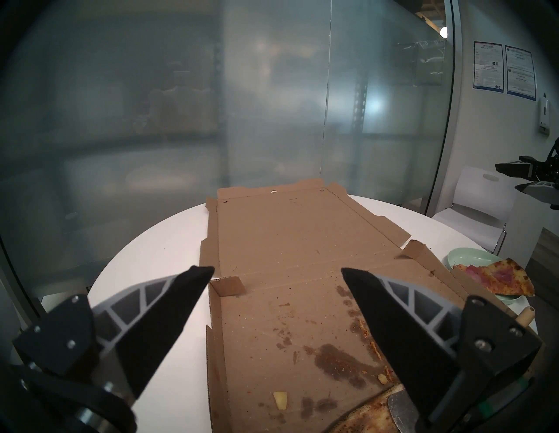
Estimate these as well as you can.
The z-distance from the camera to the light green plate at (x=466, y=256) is 435 mm.
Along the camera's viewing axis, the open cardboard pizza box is 259 mm out.
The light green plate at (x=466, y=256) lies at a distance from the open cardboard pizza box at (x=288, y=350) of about 471 mm.
